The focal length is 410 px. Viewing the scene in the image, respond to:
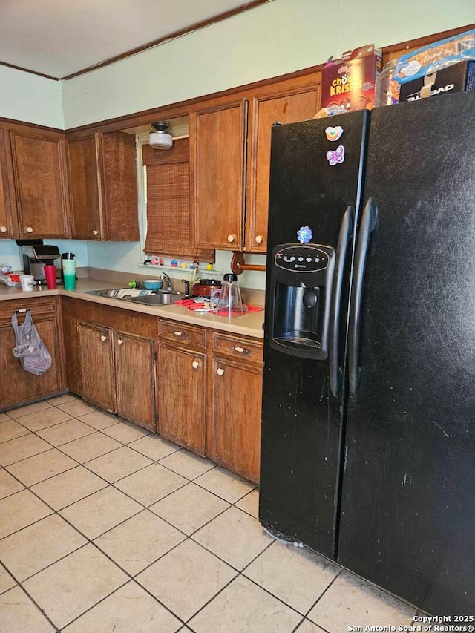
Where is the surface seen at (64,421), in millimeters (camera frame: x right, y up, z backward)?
(-1293, -786, -3074)

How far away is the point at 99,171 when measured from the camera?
10.8 feet

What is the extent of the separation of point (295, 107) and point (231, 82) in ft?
1.77

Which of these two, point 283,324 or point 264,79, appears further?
point 264,79

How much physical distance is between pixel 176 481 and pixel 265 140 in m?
1.97

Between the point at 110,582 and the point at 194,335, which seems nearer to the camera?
the point at 110,582

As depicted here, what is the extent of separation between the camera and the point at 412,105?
1291 mm

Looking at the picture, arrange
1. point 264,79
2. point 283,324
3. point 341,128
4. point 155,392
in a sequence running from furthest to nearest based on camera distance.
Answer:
point 155,392 > point 264,79 > point 283,324 > point 341,128

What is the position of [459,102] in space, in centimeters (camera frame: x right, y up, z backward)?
(65, 63, -121)

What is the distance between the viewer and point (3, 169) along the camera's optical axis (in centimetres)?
326

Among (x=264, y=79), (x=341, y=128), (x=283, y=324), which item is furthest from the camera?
(x=264, y=79)

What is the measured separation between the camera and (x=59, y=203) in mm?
3609

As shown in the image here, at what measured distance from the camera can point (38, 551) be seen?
6.04 feet

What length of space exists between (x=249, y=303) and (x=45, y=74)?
2670mm

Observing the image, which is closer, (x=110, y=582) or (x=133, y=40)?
(x=110, y=582)

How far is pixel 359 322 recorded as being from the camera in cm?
145

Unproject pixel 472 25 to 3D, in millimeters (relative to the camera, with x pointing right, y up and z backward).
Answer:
(943, 1167, -1653)

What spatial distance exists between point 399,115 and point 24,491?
250cm

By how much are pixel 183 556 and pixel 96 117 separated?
319cm

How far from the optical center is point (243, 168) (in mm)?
2344

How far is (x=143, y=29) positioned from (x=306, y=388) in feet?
8.05

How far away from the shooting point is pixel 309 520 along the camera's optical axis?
1.74m

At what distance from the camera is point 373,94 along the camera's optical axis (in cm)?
162
